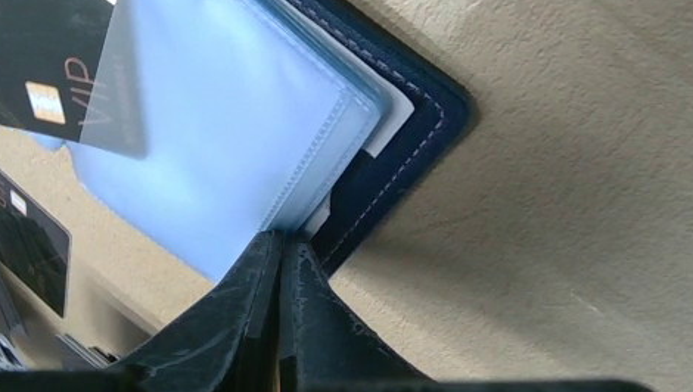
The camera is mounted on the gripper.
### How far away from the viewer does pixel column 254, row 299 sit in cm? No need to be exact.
10 centimeters

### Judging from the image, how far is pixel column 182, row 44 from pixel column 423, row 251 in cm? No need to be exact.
6 centimeters

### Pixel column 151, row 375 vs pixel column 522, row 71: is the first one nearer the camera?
yes

